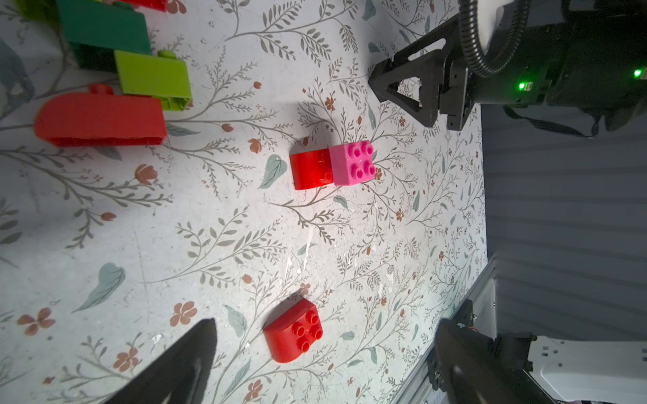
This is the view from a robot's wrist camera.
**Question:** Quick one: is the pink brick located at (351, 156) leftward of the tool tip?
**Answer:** Nope.

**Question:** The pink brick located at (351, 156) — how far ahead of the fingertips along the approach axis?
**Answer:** The along-axis distance from the fingertips to the pink brick located at (351, 156) works out to 11.3 cm.

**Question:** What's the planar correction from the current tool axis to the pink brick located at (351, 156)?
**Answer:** The in-plane displacement from the gripper axis to the pink brick located at (351, 156) amounts to 2.3 cm right and 3.7 cm up.

